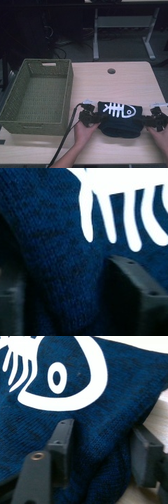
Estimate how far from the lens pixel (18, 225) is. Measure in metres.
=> 0.071 m
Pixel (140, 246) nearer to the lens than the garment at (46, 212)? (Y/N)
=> N
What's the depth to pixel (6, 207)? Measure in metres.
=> 0.069 m
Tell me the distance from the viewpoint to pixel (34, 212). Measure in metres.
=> 0.072 m
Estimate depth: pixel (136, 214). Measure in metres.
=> 0.118 m
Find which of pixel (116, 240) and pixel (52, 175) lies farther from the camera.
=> Pixel (116, 240)
